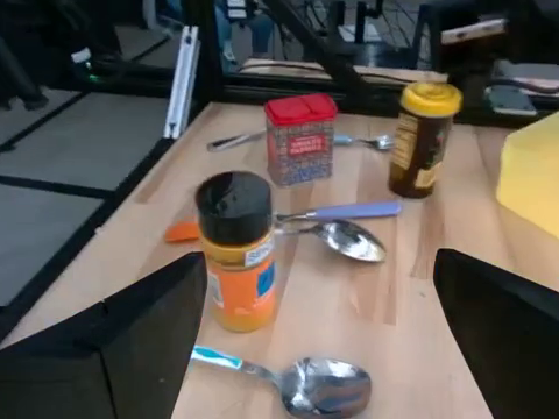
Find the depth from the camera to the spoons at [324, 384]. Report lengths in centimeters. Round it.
Approximately 23 cm.

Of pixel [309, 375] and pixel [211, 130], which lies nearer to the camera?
Pixel [309, 375].

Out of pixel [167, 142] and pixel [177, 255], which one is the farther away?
Pixel [167, 142].

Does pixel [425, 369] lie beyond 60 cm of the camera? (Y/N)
N.

